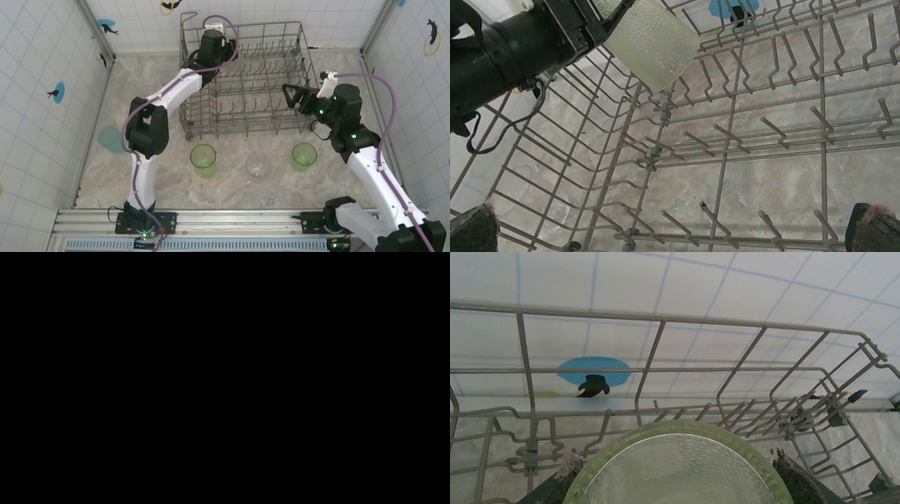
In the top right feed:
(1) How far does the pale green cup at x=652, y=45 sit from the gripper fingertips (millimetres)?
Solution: 276 millimetres from the fingertips.
